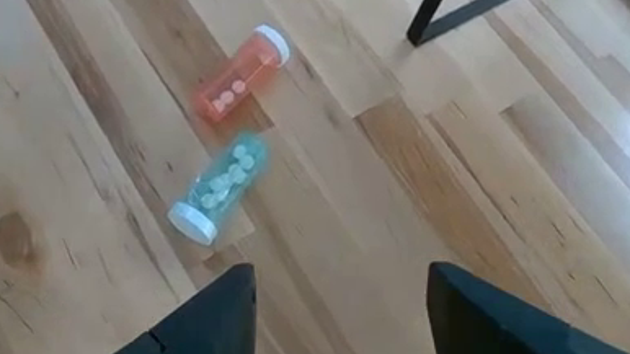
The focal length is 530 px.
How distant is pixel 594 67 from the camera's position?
15.08 inches

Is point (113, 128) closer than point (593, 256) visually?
Yes

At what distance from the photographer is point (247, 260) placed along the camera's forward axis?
0.923 feet

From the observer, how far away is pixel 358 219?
30.3 centimetres

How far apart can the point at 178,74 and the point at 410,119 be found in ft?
0.479

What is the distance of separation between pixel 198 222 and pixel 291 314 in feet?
0.225

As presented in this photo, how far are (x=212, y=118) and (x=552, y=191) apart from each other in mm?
215

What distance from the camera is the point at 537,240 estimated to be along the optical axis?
31.9cm

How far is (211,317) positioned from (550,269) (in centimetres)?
28.4

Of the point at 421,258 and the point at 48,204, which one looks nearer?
the point at 48,204

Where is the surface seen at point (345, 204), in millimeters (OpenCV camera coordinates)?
(17, 16, 305)

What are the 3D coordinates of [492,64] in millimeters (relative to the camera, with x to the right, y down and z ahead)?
(121, -77, 366)

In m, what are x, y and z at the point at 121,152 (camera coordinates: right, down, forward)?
(-0.108, -0.014, 0.292)

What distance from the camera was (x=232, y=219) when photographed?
0.948 feet

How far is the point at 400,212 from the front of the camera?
30.9 cm

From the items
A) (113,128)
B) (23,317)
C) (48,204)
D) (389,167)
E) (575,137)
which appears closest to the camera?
(23,317)

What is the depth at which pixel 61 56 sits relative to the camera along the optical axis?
0.309 m

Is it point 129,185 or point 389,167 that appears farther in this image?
point 389,167

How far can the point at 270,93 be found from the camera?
1.066 feet

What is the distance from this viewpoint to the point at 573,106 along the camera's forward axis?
0.365 metres

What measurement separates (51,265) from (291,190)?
132 millimetres

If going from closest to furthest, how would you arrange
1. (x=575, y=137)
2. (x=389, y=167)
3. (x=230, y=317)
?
(x=230, y=317) < (x=389, y=167) < (x=575, y=137)

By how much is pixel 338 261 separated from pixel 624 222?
189 mm
